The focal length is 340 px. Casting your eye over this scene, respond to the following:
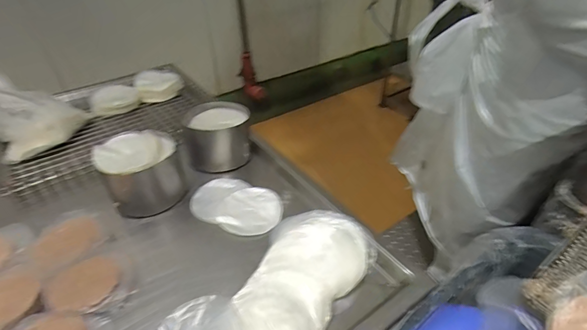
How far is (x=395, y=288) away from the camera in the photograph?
1.716 feet

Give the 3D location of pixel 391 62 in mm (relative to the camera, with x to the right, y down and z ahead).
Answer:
(789, -825, 2743)

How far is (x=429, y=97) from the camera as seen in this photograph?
2.700 ft

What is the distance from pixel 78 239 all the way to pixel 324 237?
16.19 inches

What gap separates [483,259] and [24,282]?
0.696m

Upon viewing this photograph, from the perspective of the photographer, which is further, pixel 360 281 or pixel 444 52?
pixel 444 52

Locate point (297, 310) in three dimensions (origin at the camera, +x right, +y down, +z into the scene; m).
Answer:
(0.006, 0.200, 0.466)

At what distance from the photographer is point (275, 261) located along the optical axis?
522mm

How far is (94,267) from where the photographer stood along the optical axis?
1.702 ft

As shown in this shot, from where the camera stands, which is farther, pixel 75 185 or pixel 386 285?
pixel 75 185

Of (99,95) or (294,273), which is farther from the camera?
(99,95)

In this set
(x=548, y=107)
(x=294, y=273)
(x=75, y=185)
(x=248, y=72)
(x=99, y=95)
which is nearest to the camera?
(x=294, y=273)

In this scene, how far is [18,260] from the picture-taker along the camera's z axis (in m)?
0.540

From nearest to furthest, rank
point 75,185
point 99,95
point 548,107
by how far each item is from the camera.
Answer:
point 548,107 < point 75,185 < point 99,95

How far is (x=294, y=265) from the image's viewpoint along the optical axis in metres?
0.509

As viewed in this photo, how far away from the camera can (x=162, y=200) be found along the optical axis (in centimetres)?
66.1

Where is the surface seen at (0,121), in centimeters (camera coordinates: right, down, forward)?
(-65.6, -9.7, 76.1)

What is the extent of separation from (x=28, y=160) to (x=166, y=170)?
14.46 inches

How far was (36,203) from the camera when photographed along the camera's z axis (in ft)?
2.296

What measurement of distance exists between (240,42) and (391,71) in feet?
3.981

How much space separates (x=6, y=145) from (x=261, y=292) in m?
0.724

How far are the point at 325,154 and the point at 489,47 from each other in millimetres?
1619

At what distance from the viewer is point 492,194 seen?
780 millimetres
